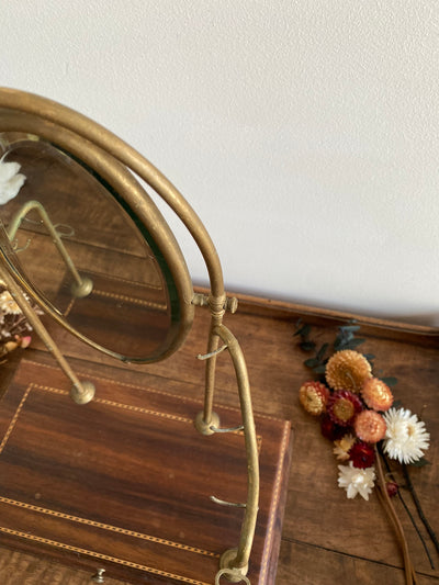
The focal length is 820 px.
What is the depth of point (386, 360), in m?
0.861
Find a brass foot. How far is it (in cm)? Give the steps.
Location: (233, 570)
Edges: (223, 553), (238, 582)
Size in pixels = √((238 − 223)² + (582 − 553)²) = 33 px
True size ≈ 2.7 cm
Depth = focal length × true size ÷ size in pixels = 820 × 2.7 ÷ 33 = 67.1 cm
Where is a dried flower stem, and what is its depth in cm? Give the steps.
Location: (409, 514)
Edges: (380, 451), (435, 567)
Size in pixels = √((435 − 380)² + (567 − 451)²) = 128 px
True size ≈ 12.5 cm
Depth = focal length × true size ÷ size in pixels = 820 × 12.5 ÷ 128 = 80.1 cm
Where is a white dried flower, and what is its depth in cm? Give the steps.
Location: (405, 436)
Edges: (395, 408), (413, 462)
Size in pixels = √((413 − 395)² + (462 − 408)²) = 57 px
True size ≈ 5.5 cm
Depth = focal length × true size ÷ size in pixels = 820 × 5.5 ÷ 57 = 79.1 cm
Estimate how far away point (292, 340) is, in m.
0.877
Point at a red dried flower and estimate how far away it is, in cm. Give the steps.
Location: (314, 397)
Edges: (311, 381), (317, 415)
Size in pixels = √((317 − 311)² + (415 − 381)²) = 35 px
True size ≈ 3.5 cm
Depth = focal length × true size ÷ size in pixels = 820 × 3.5 ÷ 35 = 82.0 cm
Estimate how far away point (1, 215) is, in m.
0.601
